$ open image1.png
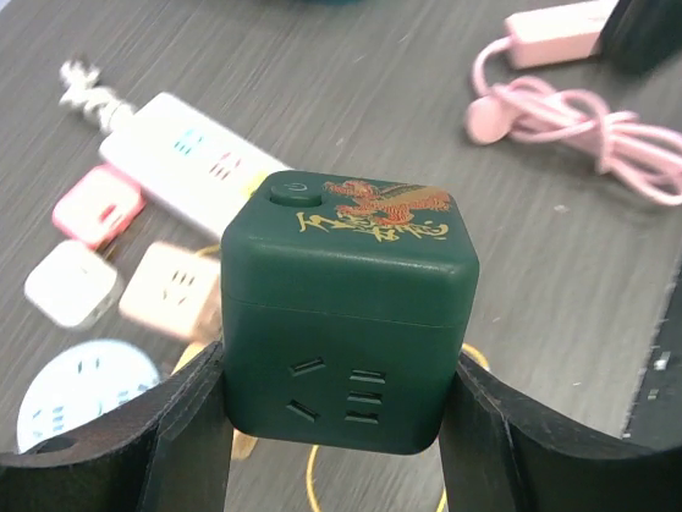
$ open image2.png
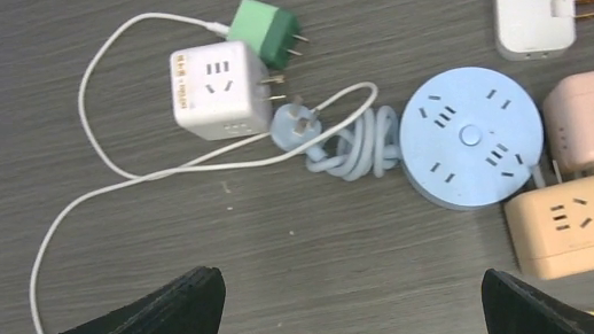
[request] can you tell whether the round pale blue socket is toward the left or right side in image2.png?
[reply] right
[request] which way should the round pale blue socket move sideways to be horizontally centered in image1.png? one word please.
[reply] right
